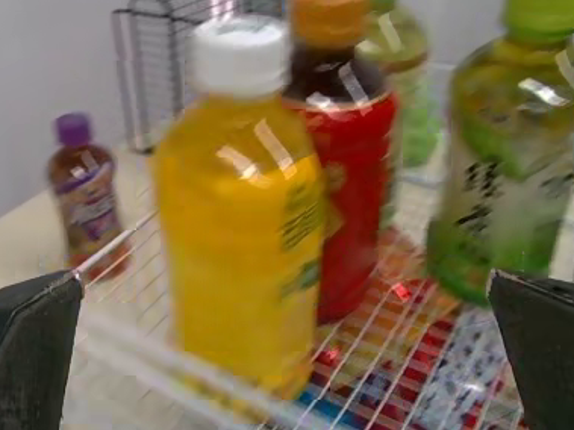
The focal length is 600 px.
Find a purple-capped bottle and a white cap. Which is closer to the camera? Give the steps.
Purple-capped bottle: pixel (84, 165), depth ~ 50.5 cm
White cap: pixel (241, 52), depth ~ 17.7 cm
Comparison: 17.7 < 50.5
Answer: white cap
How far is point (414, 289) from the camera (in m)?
0.349
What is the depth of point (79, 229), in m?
0.531
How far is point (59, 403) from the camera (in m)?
0.091
